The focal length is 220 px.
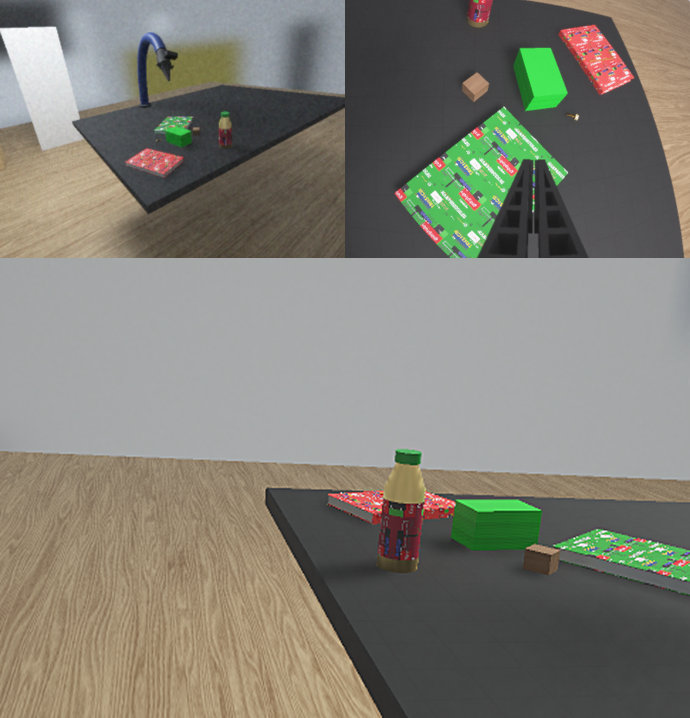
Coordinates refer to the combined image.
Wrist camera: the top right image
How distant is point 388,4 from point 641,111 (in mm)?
647

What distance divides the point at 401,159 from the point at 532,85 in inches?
9.34

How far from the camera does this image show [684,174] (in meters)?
1.380

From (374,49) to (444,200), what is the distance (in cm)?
31.4

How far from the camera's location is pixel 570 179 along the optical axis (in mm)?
361

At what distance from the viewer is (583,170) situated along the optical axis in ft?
1.219

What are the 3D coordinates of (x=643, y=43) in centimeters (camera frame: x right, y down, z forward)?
(125.7, -83.6, 183.7)

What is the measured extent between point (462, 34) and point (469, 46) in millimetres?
36

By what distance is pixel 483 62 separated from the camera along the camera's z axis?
402 mm

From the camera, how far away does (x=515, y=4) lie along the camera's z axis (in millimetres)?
485

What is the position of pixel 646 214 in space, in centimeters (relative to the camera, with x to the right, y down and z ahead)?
(25.1, 17.9, 36.8)

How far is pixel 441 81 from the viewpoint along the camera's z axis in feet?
1.204

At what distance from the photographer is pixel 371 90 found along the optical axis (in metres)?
0.327

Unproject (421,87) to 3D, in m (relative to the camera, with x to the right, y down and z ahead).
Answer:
(-0.166, -0.069, 0.354)

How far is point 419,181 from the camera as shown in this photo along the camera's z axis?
28.8 cm

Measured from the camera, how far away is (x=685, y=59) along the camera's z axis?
6.585ft

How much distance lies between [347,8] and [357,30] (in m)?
0.100
